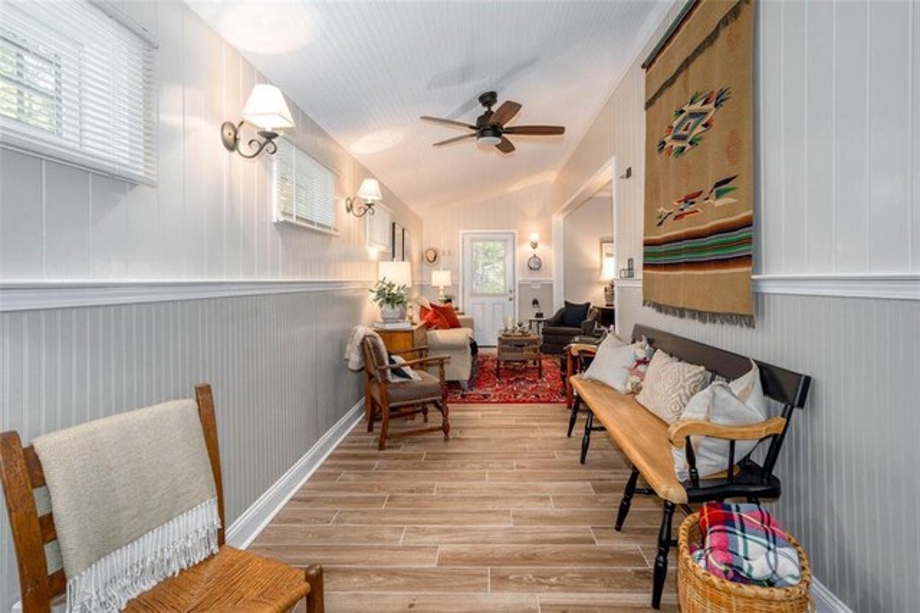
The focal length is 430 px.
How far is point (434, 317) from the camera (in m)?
5.301
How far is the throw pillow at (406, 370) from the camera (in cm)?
353.5
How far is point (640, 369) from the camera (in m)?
2.803
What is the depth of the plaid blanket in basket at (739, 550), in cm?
135.4
